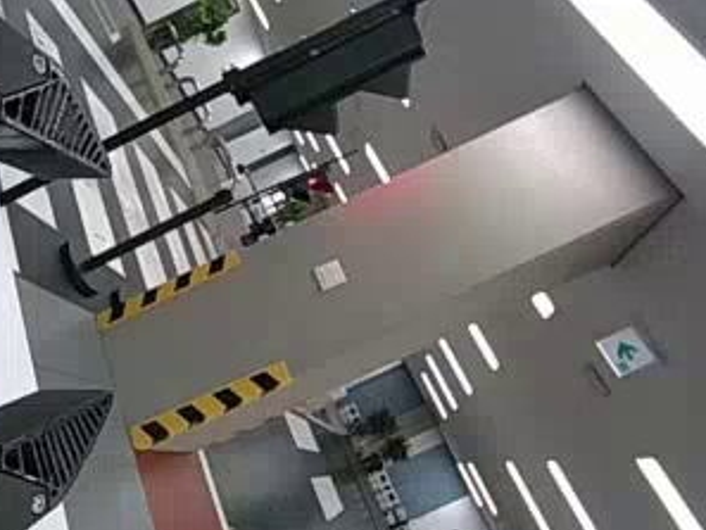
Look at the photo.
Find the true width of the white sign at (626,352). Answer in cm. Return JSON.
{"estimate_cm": 23.4}
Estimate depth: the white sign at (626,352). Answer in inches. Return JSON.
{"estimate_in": 114.9}
